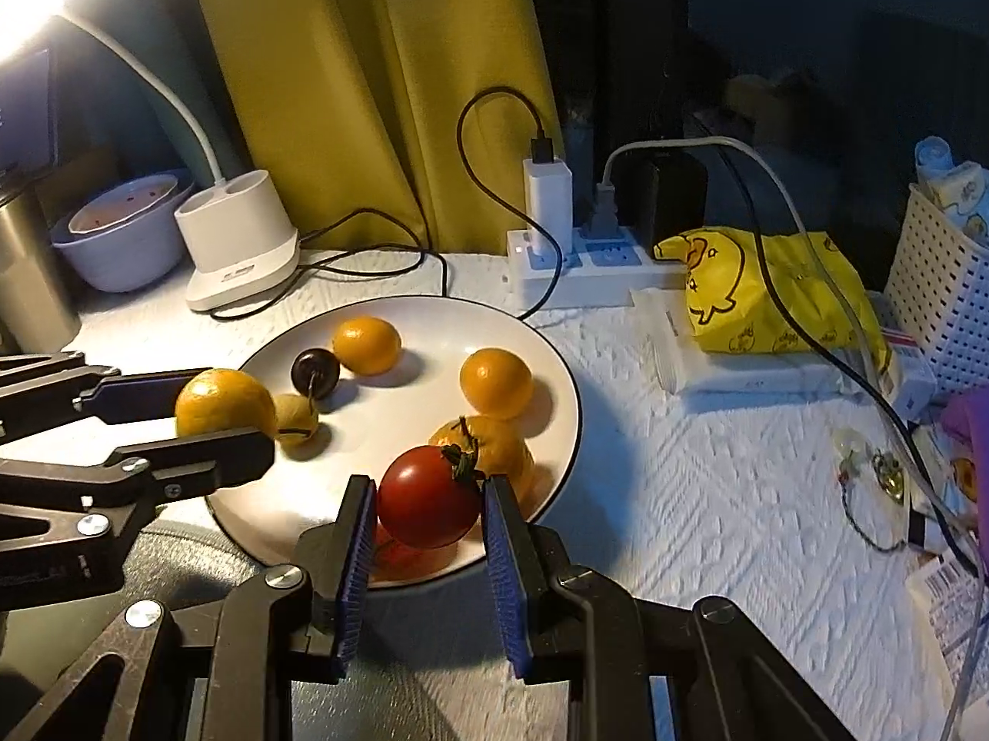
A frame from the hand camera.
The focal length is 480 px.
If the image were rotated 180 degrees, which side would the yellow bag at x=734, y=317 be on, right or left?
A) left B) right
A) left
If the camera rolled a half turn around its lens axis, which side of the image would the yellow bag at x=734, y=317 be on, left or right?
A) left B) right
A) left
